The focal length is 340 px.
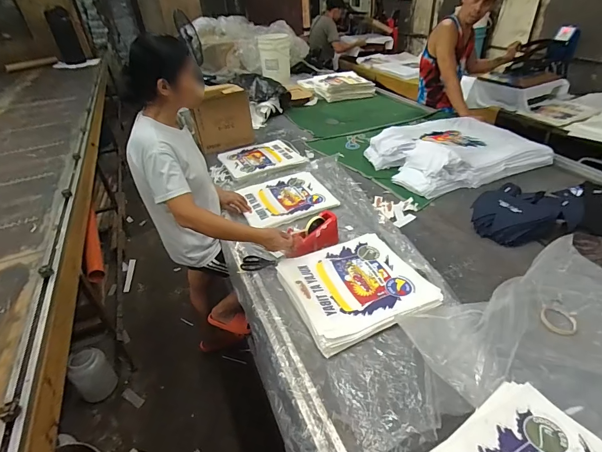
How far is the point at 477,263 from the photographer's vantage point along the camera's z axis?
112.0cm

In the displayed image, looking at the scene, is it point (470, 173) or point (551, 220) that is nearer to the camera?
point (551, 220)

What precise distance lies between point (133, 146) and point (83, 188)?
784 millimetres

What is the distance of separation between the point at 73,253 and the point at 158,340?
34.62 inches

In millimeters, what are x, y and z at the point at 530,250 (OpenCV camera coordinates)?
(787, 82, 1165)

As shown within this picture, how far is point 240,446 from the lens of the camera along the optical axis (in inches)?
57.00

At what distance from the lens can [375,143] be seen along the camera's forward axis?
1.71 meters

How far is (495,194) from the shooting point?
130.0 cm

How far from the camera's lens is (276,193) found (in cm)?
150.9

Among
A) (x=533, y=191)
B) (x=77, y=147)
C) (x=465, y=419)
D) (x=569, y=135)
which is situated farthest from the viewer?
(x=569, y=135)

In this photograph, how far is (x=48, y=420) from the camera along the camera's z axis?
2.653 feet

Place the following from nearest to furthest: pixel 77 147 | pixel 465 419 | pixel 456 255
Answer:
pixel 465 419, pixel 456 255, pixel 77 147

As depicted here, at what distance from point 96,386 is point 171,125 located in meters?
1.28

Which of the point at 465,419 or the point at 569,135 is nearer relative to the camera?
the point at 465,419

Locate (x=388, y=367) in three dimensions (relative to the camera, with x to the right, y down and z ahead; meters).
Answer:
(0.214, 0.348, 0.836)

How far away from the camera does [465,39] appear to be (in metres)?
2.23

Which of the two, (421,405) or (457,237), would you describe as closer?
(421,405)

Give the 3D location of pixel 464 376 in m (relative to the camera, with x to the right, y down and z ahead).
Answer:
(0.365, 0.337, 0.763)

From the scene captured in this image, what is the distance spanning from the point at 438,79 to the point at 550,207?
1337 mm

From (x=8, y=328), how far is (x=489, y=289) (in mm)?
1389

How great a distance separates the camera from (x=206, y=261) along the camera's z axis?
4.292ft

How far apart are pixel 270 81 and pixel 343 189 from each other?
1307mm

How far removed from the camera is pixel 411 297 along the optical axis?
0.98m
